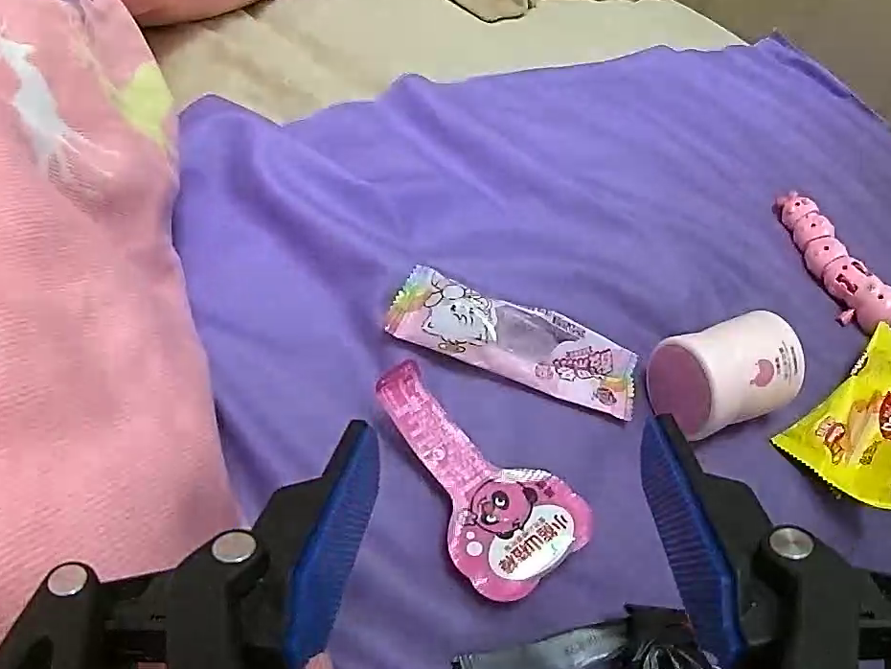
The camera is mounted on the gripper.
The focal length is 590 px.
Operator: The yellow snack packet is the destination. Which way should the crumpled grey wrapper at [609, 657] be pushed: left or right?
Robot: right
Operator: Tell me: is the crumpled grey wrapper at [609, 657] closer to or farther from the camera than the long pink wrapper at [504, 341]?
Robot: closer
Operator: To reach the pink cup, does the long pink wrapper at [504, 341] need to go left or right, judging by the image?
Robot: right
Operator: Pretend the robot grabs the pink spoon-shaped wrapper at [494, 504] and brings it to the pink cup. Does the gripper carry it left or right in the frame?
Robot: right
